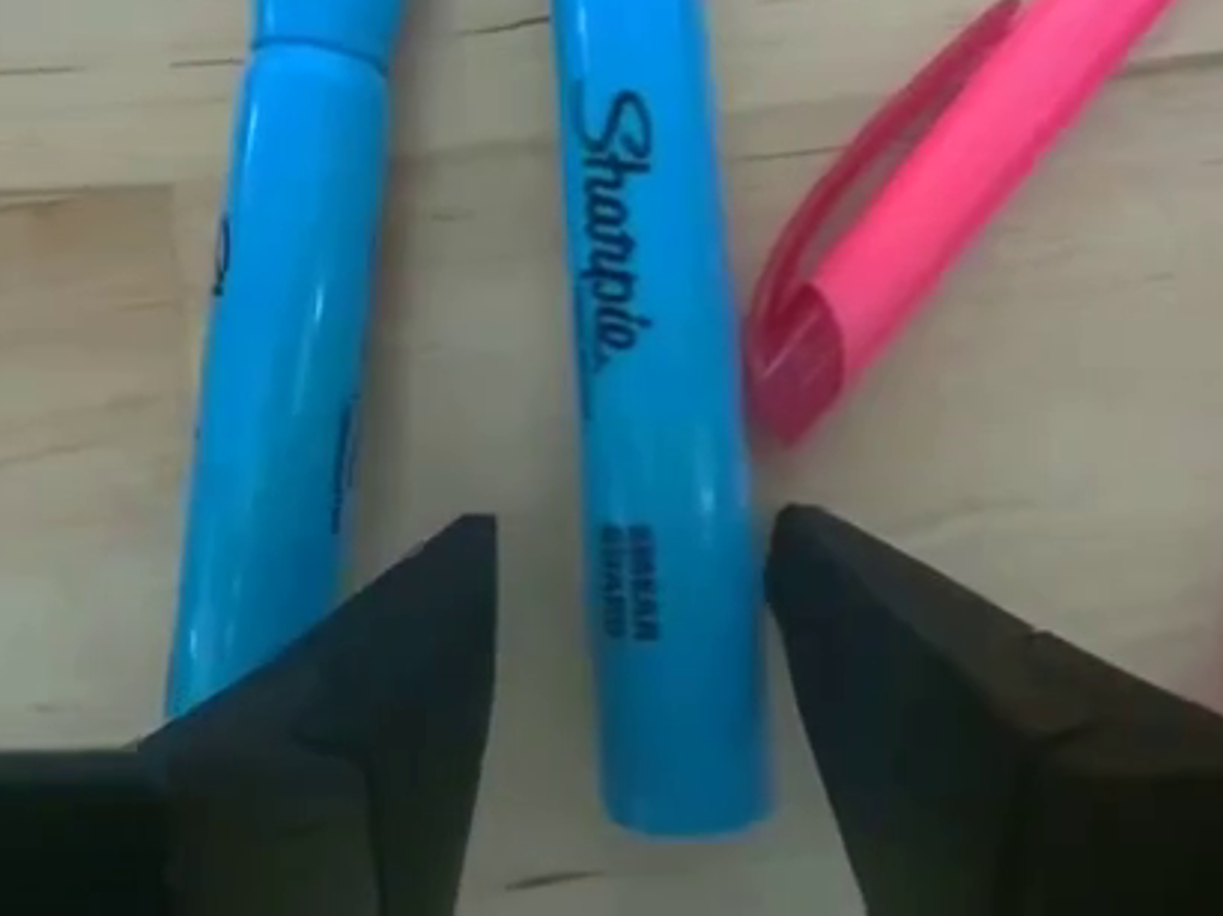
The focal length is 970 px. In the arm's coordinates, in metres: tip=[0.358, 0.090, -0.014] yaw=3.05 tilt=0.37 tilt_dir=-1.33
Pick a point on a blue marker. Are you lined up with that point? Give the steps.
Blue marker: at (675, 598)
Spot straight below the gripper: (651, 549)
Offset right in the image ≈ 0.003 m
Offset up in the image ≈ -0.002 m
Image right, in the arm's axes = (cos(yaw), sin(yaw)) = (cos(3.05), sin(3.05)) = (-0.996, 0.091)
Image up, in the arm's axes = (-sin(yaw), cos(yaw)) = (-0.091, -0.996)
Move = offset right × image right + offset up × image up = 0.003 × (-0.996, 0.091) + (-0.002) × (-0.091, -0.996) = (-0.003, 0.002) m
Goal = tip + move = (0.358, 0.090) + (-0.003, 0.002) = (0.355, 0.092) m
Length of the move = √((-0.003)² + 0.002²) = 0.004 m
Lined up (within 0.02 m)? 0.004 < 0.02, so yes
